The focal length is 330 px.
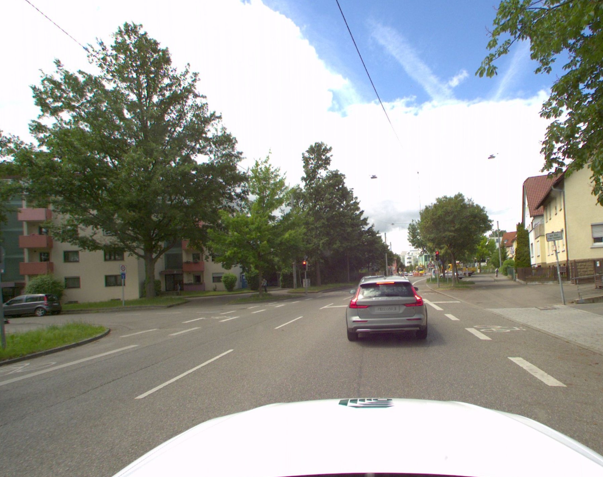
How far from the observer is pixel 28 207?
4027 cm

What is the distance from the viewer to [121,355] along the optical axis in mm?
8298

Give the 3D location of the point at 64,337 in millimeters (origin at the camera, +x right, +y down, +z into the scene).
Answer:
(-6915, 2994, 11038)

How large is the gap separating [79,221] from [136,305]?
47.0 ft

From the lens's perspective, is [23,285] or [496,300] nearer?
[496,300]

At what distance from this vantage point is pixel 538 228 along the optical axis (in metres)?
31.0

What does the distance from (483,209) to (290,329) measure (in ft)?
64.1

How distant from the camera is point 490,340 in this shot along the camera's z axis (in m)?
6.37

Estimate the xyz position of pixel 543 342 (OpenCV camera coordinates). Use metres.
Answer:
(5.18, 2.16, 6.02)

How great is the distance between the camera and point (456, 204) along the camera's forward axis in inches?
895

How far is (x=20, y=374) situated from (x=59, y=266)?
3706 cm

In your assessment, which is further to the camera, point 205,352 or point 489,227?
point 489,227

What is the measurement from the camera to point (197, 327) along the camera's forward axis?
41.4ft

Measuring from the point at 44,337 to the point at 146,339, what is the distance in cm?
245

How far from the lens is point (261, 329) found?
34.8ft

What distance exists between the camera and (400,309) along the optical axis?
6.54 metres

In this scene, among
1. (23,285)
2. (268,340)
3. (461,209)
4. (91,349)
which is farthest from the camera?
(23,285)

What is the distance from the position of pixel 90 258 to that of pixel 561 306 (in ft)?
139

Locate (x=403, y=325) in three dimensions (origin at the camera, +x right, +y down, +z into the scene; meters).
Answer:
(2.15, 1.79, 6.43)

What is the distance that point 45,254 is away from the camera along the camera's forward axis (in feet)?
134

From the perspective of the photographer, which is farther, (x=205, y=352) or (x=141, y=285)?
(x=141, y=285)

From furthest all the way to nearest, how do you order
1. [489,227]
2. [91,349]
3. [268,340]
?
1. [489,227]
2. [91,349]
3. [268,340]

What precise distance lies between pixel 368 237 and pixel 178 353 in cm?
4370
